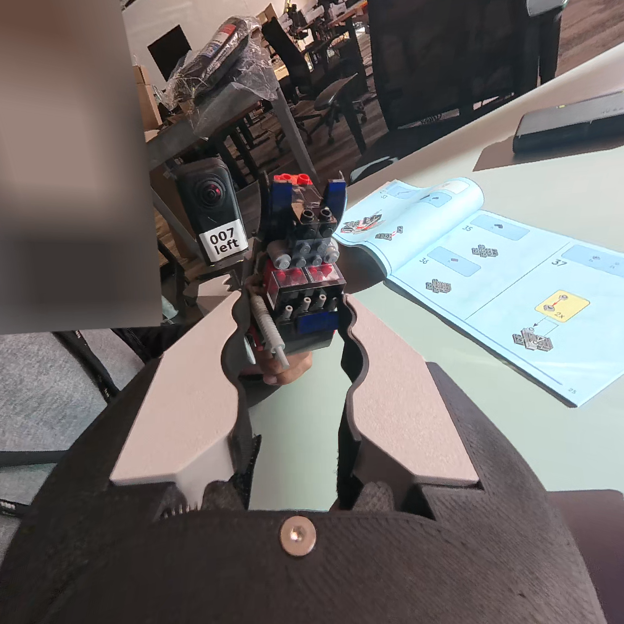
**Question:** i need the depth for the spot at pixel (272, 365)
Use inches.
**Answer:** I'd estimate 10.2 inches.

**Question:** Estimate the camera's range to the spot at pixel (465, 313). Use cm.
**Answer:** It's about 27.7 centimeters away.

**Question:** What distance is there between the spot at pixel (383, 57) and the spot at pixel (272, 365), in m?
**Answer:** Looks like 1.383 meters.

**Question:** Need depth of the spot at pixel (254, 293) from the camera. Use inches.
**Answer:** Maybe 5.7 inches.

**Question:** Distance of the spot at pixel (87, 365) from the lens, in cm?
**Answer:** The spot at pixel (87, 365) sits about 25.2 centimeters away.

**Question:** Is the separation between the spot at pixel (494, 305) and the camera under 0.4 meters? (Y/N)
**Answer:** Y

